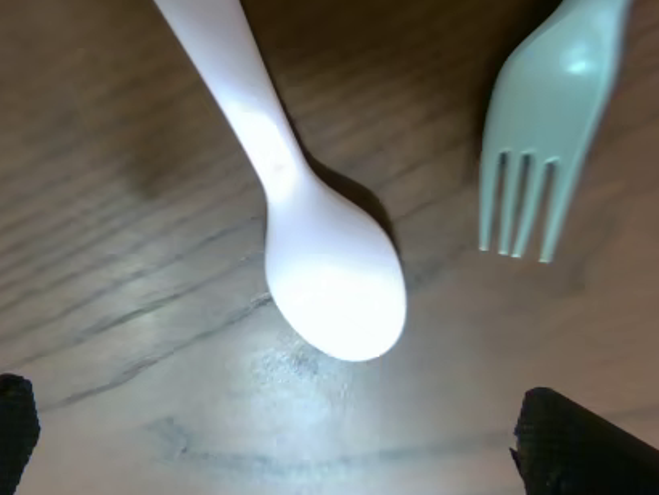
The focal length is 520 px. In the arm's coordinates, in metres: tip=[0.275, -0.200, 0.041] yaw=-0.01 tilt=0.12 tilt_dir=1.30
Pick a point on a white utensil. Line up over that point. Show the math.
White utensil: at (335, 280)
Going straight down, the gripper lands at: (266, 300)
Offset right in the image ≈ 0.018 m
Offset up in the image ≈ 0.008 m
Image right, in the arm's axes = (cos(yaw), sin(yaw)) = (cos(-0.01), sin(-0.01)) = (1.000, -0.010)
Image up, in the arm's axes = (-sin(yaw), cos(yaw)) = (0.010, 1.000)
Move = offset right × image right + offset up × image up = 0.018 × (1.000, -0.010) + 0.008 × (0.010, 1.000) = (0.018, 0.008) m
Target = tip + move = (0.275, -0.200) + (0.018, 0.008) = (0.293, -0.192) m
Length of the move = √(0.018² + 0.008²) = 0.01970 m
Lined up to begin with (within 0.02 m)? 0.01970 < 0.02, so yes
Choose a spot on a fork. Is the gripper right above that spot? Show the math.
Fork: at (553, 87)
Going straight down, the gripper lands at: (266, 300)
Offset right in the image ≈ 0.065 m
Offset up in the image ≈ 0.058 m
Image right, in the arm's axes = (cos(yaw), sin(yaw)) = (cos(-0.01), sin(-0.01)) = (1.000, -0.010)
Image up, in the arm's axes = (-sin(yaw), cos(yaw)) = (0.010, 1.000)
Move = offset right × image right + offset up × image up = 0.065 × (1.000, -0.010) + 0.058 × (0.010, 1.000) = (0.066, 0.057) m
Target = tip + move = (0.275, -0.200) + (0.066, 0.057) = (0.341, -0.143) m
Length of the move = √(0.066² + 0.057²) = 0.087 m
Lined up (within 0.02 m)? 0.087 ≥ 0.02, so no
